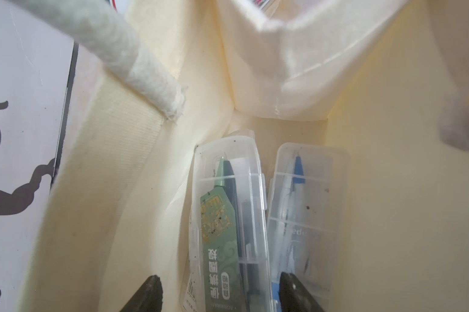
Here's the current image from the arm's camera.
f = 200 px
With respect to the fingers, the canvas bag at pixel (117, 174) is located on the left.
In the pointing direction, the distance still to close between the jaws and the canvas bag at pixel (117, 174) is 0.006 meters.
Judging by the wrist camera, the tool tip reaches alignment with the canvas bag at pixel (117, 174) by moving up.
